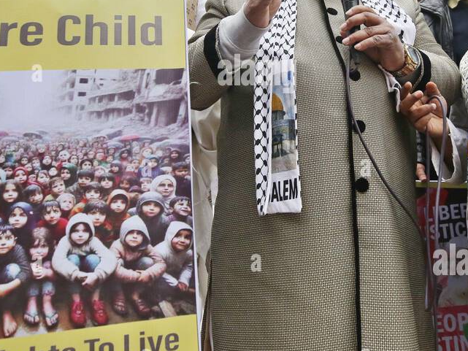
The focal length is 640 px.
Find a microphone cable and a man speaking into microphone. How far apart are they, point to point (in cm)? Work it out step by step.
Microphone cable: pixel (390, 189), depth: about 141.5 cm
Man speaking into microphone: pixel (317, 179), depth: about 139.6 cm
Gap across the image: about 16.6 cm
Depth gap = 141.5 - 139.6 = 1.9 cm
Straight-line distance = sqrt(gap across the image^2 + depth gap^2) = sqrt(16.6^2 + 1.9^2) = 16.7 cm
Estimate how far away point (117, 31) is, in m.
0.99
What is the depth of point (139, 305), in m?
0.92
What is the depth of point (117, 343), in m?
0.90
